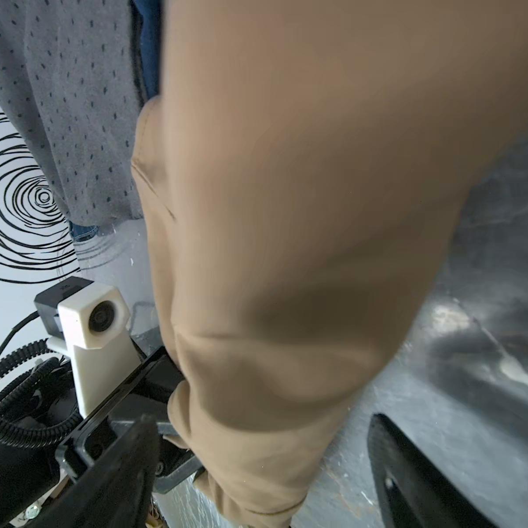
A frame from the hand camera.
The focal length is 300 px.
Please say distance from gripper finger tip until the dotted cloth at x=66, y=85. In cm, please.
Answer:
Around 28.7 cm.
